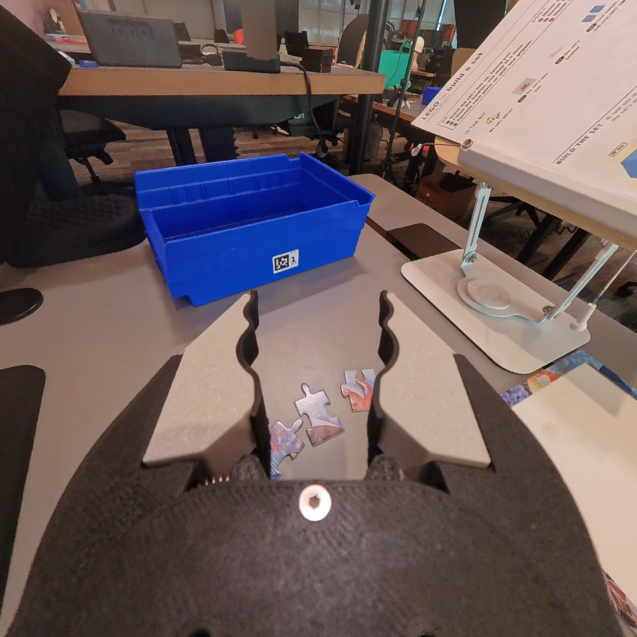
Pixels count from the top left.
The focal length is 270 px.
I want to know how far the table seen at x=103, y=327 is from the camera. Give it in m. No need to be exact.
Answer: 0.32 metres.
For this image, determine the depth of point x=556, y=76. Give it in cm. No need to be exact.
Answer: 28 centimetres.
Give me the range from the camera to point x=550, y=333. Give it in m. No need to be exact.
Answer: 0.35 metres.
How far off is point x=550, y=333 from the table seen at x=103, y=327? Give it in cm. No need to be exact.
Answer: 56 centimetres.
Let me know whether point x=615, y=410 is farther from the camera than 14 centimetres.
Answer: Yes.
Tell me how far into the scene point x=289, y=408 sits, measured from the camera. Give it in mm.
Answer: 265 millimetres.
